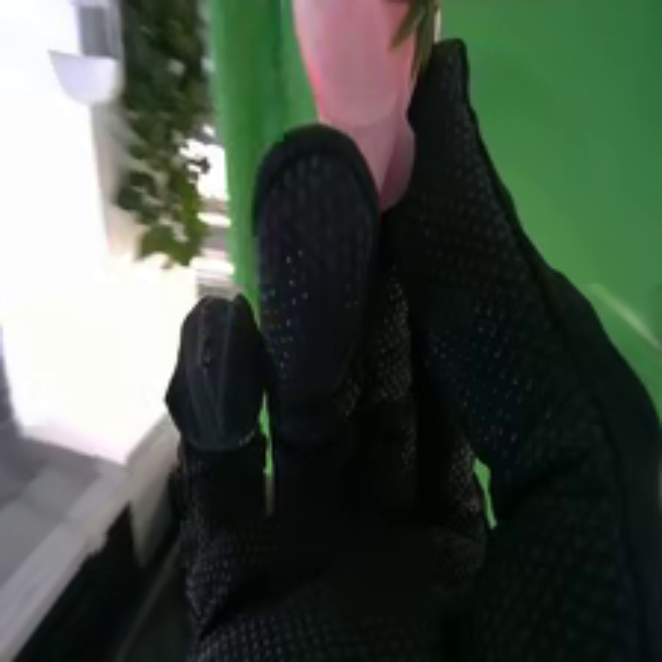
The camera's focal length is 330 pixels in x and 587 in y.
**Question:** How far does the camera sit from the spot at (131,471)?
**Answer:** 8.4ft.

**Question:** Checking: how far is the spot at (31,571) from my camera right now?
**Answer:** 7.2ft or so.

**Question:** how far apart the spot at (119,571) and the spot at (131,471)
**Answer:** It comes to 1.4ft.

**Question:** Tell me the distance between the camera and the spot at (119,571).
**Answer:** Around 8.3ft.

**Question:** please estimate depth for the spot at (87,258)
**Answer:** Around 7.1ft.

**Question:** The spot at (246,45) and the spot at (33,465): which one is nearer to the camera?
**Answer:** The spot at (246,45) is closer.

